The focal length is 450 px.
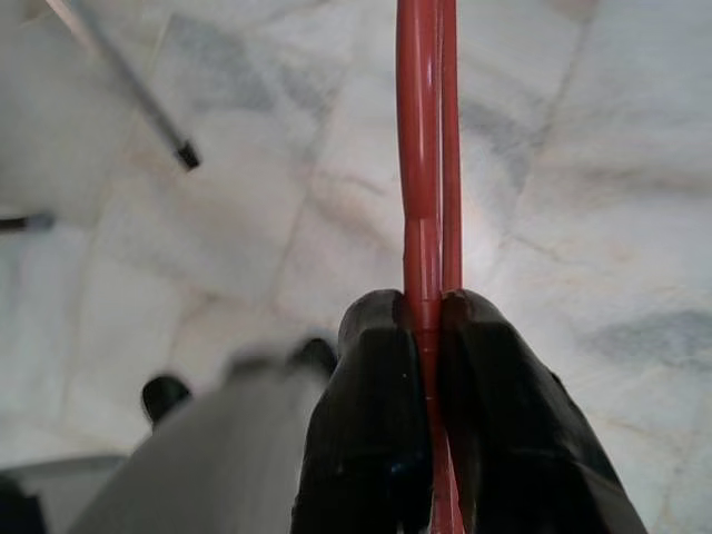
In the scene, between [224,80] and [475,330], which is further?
[224,80]

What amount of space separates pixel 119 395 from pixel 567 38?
2.659ft

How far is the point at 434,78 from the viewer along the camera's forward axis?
86 millimetres

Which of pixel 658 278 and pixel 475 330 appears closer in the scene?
pixel 475 330

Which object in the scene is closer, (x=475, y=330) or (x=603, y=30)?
(x=475, y=330)

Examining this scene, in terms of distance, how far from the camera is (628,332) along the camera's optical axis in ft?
2.035

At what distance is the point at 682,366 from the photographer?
0.617m

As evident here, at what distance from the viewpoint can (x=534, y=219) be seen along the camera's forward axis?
24.59 inches

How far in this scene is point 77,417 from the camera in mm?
652

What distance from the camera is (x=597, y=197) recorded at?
622 mm

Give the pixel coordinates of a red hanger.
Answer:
(422, 168)

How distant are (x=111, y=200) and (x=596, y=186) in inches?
26.94

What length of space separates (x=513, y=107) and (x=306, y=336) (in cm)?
42.9

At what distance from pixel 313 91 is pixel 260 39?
0.107 m

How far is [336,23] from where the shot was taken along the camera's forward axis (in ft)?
2.090

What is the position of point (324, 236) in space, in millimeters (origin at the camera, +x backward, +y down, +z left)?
(-630, -35, 44)

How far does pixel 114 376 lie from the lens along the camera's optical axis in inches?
25.59

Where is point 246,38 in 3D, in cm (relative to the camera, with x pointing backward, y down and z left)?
(-64.2, -31.8, 15.6)
